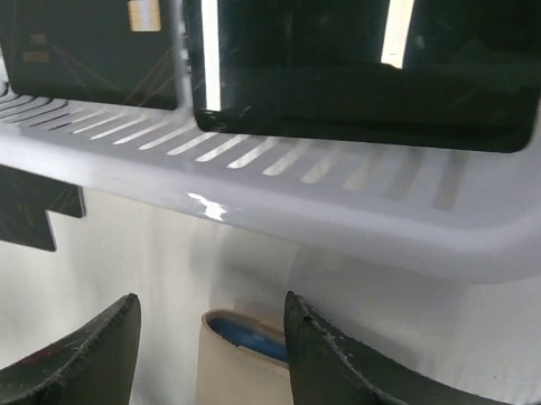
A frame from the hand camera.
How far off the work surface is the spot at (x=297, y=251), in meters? 0.000
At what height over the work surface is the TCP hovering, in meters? 0.016
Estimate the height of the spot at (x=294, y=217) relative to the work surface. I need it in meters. 0.040
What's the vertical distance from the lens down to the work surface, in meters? 0.119
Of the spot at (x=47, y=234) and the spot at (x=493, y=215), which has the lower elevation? spot at (x=47, y=234)
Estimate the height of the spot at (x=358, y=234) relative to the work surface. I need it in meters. 0.041
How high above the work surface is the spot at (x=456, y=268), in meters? 0.041
